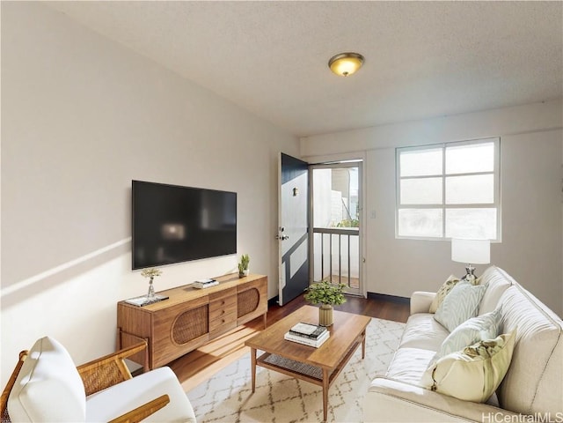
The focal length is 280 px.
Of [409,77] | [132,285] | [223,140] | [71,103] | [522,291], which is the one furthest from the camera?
[223,140]

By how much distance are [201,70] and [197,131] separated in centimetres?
57

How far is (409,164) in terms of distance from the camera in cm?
412

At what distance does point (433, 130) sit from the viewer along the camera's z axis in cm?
386

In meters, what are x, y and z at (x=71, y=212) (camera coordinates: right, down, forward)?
(-1.41, 0.01, 1.89)

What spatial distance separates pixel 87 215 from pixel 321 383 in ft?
6.30

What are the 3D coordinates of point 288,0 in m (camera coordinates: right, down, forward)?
(0.05, -1.29, 1.72)

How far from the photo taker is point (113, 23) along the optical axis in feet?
6.39

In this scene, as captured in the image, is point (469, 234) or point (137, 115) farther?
point (469, 234)

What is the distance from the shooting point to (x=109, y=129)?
6.93ft

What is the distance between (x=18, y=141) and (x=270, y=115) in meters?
2.67

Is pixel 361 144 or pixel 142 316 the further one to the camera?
pixel 361 144

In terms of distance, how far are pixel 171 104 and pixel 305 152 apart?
262 centimetres

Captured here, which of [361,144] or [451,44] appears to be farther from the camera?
[361,144]

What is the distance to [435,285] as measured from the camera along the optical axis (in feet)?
12.6

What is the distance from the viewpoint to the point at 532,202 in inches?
132

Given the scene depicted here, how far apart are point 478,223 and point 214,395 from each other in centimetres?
368

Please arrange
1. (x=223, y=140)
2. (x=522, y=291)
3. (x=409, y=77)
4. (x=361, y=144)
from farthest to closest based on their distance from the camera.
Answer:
(x=361, y=144)
(x=223, y=140)
(x=409, y=77)
(x=522, y=291)

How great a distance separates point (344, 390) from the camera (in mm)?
2020

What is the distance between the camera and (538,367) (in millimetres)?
1007

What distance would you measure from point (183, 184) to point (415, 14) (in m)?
2.25

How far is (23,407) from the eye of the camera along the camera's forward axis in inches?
35.1

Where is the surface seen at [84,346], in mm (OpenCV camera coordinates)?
(-1368, 939, 1960)
